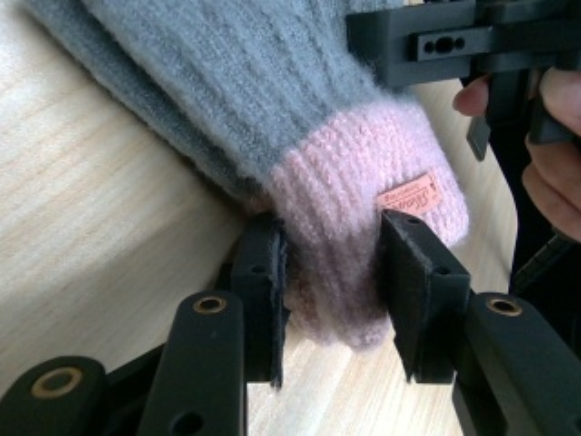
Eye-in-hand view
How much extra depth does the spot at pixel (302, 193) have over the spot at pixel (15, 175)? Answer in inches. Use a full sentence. Depth-wise, the spot at pixel (302, 193) exceeds the spot at pixel (15, 175) by 1.2 inches.
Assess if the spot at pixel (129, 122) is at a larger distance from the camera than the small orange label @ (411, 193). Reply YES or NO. NO
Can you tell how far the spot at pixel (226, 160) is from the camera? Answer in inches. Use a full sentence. Relative to the camera, the spot at pixel (226, 160) sits at a depth of 4.2 inches.
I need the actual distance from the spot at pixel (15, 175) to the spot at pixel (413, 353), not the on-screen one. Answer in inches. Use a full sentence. distance from the spot at pixel (15, 175) to the spot at pixel (413, 353) is roughly 3.4 inches
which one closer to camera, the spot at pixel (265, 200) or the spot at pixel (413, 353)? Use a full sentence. Of the spot at pixel (265, 200) and the spot at pixel (413, 353), the shallower in depth is the spot at pixel (413, 353).
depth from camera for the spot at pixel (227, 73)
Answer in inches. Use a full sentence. Along the camera's viewing axis, the spot at pixel (227, 73) is 4.0 inches out.
